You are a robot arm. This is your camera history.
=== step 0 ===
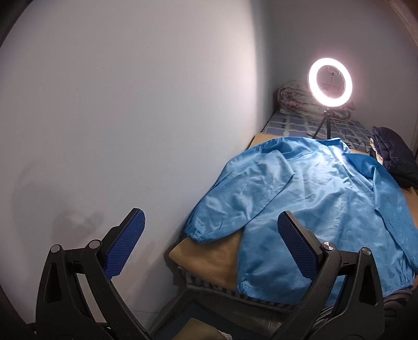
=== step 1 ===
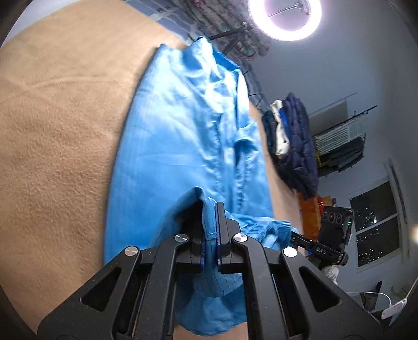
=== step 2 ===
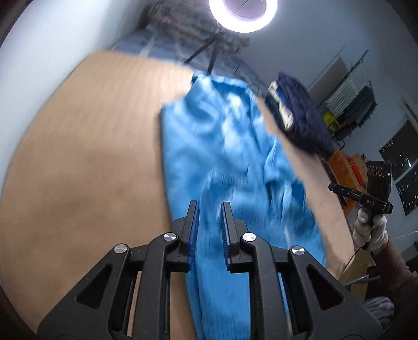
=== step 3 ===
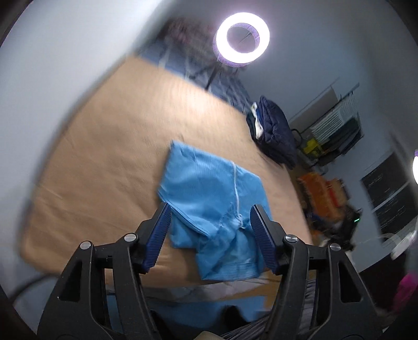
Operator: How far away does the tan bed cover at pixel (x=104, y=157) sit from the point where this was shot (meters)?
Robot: Looking through the camera, the tan bed cover at pixel (x=104, y=157) is about 0.264 meters away.
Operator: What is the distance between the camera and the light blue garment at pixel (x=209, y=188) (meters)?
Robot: The camera sees the light blue garment at pixel (x=209, y=188) at a depth of 0.360 meters.
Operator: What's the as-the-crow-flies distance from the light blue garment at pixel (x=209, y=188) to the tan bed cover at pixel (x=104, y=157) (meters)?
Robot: The 3D distance between the light blue garment at pixel (x=209, y=188) and the tan bed cover at pixel (x=104, y=157) comes to 0.231 meters.
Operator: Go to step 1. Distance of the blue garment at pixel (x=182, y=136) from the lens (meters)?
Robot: As far as I can tell, the blue garment at pixel (x=182, y=136) is 0.192 meters from the camera.
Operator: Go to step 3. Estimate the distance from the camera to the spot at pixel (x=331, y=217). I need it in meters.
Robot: The distance between the camera and the spot at pixel (x=331, y=217) comes out to 1.565 meters.
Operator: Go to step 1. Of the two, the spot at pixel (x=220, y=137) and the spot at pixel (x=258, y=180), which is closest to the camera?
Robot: When the spot at pixel (x=220, y=137) and the spot at pixel (x=258, y=180) are compared by distance to the camera, the closer is the spot at pixel (x=220, y=137).
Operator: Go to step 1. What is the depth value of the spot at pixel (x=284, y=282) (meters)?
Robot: The depth of the spot at pixel (x=284, y=282) is 0.053 meters.
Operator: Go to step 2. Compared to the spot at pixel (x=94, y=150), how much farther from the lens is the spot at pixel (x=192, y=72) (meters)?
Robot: Relative to the spot at pixel (x=94, y=150), the spot at pixel (x=192, y=72) is further back by 0.317 meters.
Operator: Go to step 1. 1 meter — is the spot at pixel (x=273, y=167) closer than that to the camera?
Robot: yes
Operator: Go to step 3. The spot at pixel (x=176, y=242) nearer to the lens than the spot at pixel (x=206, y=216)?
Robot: yes
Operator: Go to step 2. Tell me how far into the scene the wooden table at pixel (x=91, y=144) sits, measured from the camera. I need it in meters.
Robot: In camera coordinates, the wooden table at pixel (x=91, y=144) has a depth of 0.185 meters.
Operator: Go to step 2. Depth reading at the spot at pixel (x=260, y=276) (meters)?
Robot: The camera sees the spot at pixel (x=260, y=276) at a depth of 0.052 meters.
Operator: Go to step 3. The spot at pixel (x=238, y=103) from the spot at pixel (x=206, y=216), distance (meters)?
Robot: Going straight from the spot at pixel (x=238, y=103) to the spot at pixel (x=206, y=216) covers 0.933 meters.
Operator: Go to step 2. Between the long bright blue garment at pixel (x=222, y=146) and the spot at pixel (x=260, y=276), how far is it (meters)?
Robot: Going straight from the spot at pixel (x=260, y=276) to the long bright blue garment at pixel (x=222, y=146) covers 0.259 meters.
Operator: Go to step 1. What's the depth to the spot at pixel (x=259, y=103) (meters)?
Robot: Relative to the camera, the spot at pixel (x=259, y=103) sits at a depth of 0.751 meters.
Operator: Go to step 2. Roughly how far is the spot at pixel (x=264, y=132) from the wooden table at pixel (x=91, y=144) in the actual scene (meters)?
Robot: The distance of the spot at pixel (x=264, y=132) from the wooden table at pixel (x=91, y=144) is about 0.371 meters.
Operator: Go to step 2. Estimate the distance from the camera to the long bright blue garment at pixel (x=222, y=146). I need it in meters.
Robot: The long bright blue garment at pixel (x=222, y=146) sits 0.298 meters from the camera.
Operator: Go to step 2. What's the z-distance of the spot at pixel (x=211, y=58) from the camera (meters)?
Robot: Looking through the camera, the spot at pixel (x=211, y=58) is about 0.534 meters away.
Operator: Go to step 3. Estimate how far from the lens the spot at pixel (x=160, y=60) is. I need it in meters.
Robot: Looking through the camera, the spot at pixel (x=160, y=60) is about 0.699 meters away.
